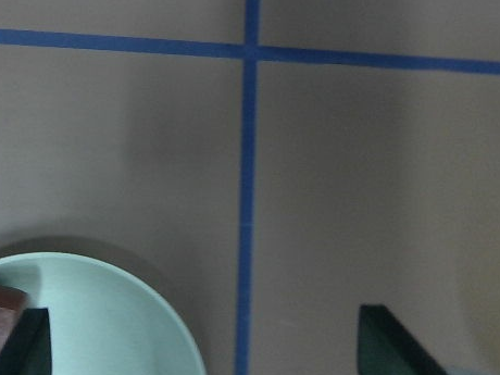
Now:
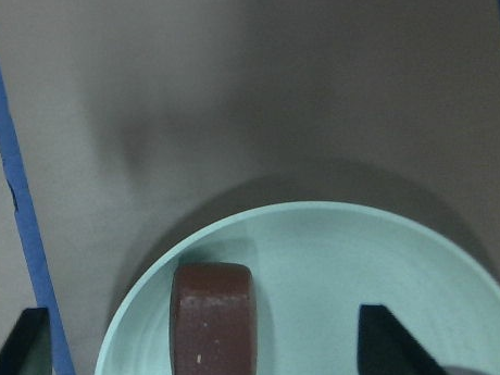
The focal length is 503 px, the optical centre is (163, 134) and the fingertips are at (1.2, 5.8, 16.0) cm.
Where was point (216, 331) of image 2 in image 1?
out of view
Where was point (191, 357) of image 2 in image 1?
out of view
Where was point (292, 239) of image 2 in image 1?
[69, 281]
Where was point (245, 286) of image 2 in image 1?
[16, 305]
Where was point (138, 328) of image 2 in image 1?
out of view
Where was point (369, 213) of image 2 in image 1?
[123, 275]
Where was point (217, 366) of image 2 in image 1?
out of view
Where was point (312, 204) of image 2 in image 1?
[87, 259]
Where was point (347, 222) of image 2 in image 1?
[108, 277]
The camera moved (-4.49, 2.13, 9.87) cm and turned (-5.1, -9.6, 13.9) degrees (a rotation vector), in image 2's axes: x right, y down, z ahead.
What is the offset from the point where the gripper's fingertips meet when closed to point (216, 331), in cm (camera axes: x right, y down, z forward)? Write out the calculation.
Same point in image 1: out of view, so can't triangulate
Depth ≈ 20.3 cm
Right of the camera = (x − centre x) × depth / focal length = (216 − 163) × 20.3 / 503 = 2.1 cm
Down from the camera = (y − centre y) × depth / focal length = (331 − 134) × 20.3 / 503 = 8.0 cm
Offset = (right, down, depth) − fingertips = (2.1, 8.0, 20.3) − (1.2, 5.8, 16.0) = (0.9, 2.2, 4.3) cm
If I closed now, would that point be between the fingertips? no
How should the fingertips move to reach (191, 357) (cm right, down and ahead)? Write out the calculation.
Same point in image 1: out of view, so can't triangulate
Depth ≈ 20.4 cm
Right of the camera = (x − centre x) × depth / focal length = (191 − 163) × 20.4 / 503 = 1.1 cm
Down from the camera = (y − centre y) × depth / focal length = (357 − 134) × 20.4 / 503 = 9.0 cm
Offset = (right, down, depth) − fingertips = (1.1, 9.0, 20.4) − (1.2, 5.8, 16.0) = (-0.1, 3.2, 4.4) cm
If I closed now, would that point be between the fingertips? no
